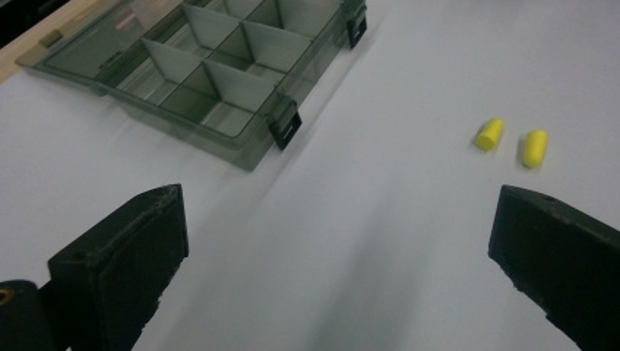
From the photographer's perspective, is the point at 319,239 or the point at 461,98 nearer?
the point at 319,239

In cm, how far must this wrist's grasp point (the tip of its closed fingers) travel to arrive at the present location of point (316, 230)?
9.2

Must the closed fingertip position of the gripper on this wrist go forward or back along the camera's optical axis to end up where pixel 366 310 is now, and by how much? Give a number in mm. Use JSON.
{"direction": "forward", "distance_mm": 62}

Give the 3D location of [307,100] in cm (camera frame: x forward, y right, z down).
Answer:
(25.5, -0.2, -6.1)

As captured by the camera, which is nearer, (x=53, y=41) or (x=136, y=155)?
(x=136, y=155)

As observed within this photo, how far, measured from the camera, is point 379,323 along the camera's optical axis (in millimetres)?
172

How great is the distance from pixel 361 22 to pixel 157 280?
0.864 ft

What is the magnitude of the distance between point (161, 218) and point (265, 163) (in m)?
0.156

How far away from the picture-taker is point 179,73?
0.844 feet

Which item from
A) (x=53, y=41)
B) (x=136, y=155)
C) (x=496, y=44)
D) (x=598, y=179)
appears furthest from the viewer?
(x=53, y=41)

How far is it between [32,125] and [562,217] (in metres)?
0.356

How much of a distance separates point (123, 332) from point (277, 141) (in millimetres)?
165

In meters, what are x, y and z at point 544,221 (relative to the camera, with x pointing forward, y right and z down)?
(0.072, 0.054, 0.010)

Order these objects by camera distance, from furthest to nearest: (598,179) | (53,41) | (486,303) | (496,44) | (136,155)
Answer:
(53,41)
(496,44)
(136,155)
(598,179)
(486,303)

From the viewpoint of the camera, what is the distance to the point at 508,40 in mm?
271

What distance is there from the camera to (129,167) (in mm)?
237

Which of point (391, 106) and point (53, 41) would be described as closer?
point (391, 106)

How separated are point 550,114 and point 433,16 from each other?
13.7 centimetres

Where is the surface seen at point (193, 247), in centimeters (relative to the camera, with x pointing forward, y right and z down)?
(20.2, -7.4, 4.6)

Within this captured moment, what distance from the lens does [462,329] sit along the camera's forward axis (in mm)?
167

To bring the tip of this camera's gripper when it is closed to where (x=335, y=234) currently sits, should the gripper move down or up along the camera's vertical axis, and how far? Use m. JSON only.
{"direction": "down", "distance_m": 0.029}

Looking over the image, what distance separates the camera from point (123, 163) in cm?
23.9

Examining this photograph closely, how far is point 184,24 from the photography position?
277 mm

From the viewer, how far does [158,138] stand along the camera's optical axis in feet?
0.814

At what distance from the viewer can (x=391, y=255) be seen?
0.190m

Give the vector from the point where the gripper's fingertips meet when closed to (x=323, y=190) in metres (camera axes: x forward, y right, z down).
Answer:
(0.101, 0.000, 0.003)

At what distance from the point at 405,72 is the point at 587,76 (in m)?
0.137
